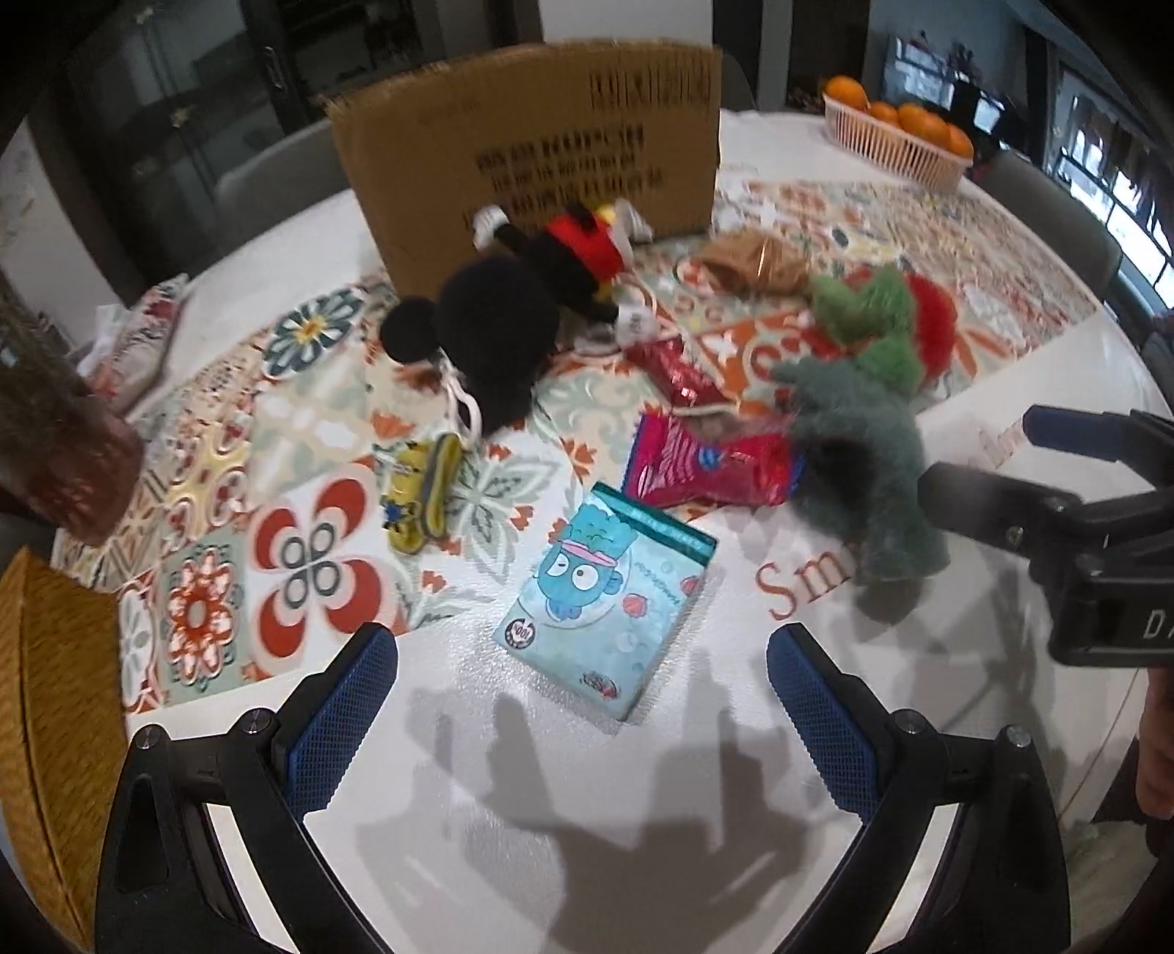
<question>Which object, the blue cartoon tissue pack @ [601, 604] or the cardboard box @ [527, 130], has more distance to the camera?
a. the blue cartoon tissue pack
b. the cardboard box</question>
<answer>b. the cardboard box</answer>
<question>Can the hand, opened 0.04 meters, get around the blue cartoon tissue pack @ [601, 604]?
a. No
b. Yes</question>
<answer>a. No</answer>
<question>How far back from the lens is the black mouse plush @ [491, 319]?
a. 0.193 meters
b. 0.324 meters
c. 0.543 meters</question>
<answer>a. 0.193 meters</answer>
